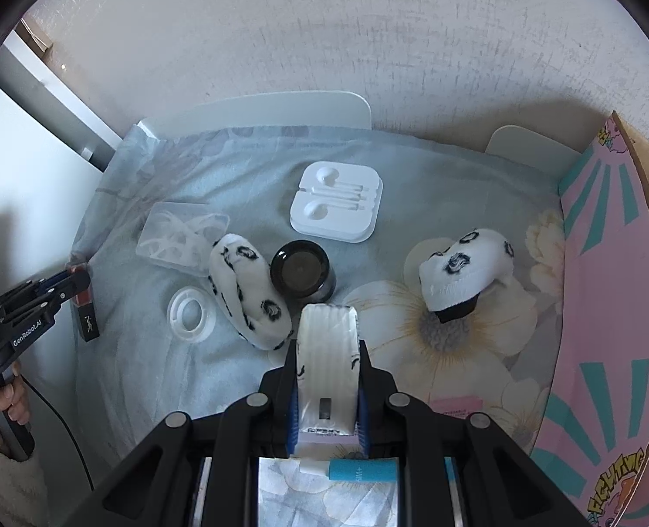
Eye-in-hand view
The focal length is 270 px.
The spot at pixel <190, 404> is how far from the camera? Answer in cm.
Maybe 13.7cm.
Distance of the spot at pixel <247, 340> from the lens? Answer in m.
About 0.143m from the camera.
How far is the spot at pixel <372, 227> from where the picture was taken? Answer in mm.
It's about 165mm away.
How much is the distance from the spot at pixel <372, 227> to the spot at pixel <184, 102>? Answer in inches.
Estimated: 8.2in.
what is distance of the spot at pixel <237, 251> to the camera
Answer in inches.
That's 5.9in.
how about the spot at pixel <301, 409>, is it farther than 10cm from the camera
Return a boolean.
False
